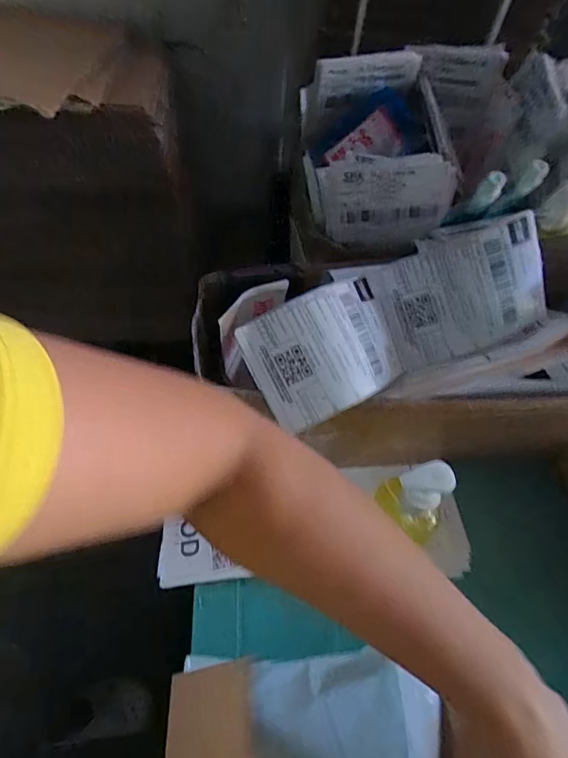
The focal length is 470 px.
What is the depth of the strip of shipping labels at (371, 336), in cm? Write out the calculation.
Edges: (255, 383), (542, 257)
Real size ≈ 27.5 cm
Apparent size = √((542 - 255)² + (383 - 257)²) = 313 px
Depth = focal length · real size / apparent size = 470 · 27.5 / 313 = 41.3 cm
